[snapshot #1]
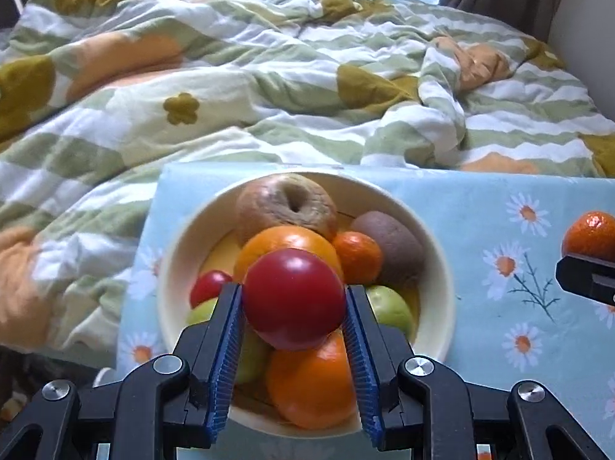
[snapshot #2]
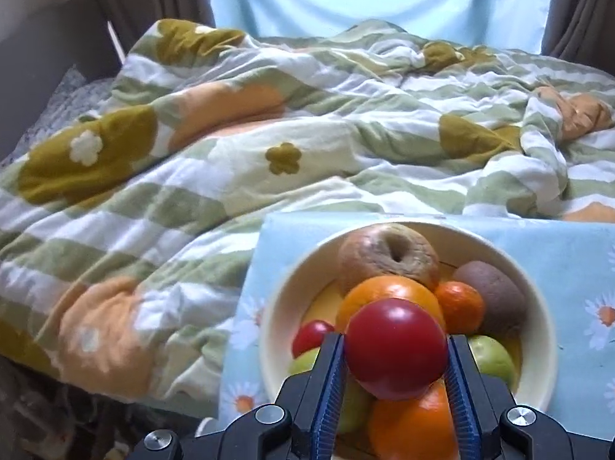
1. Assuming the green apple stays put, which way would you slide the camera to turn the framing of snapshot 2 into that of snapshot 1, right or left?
right
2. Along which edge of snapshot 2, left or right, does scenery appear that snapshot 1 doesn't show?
left
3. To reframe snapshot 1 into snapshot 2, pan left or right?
left
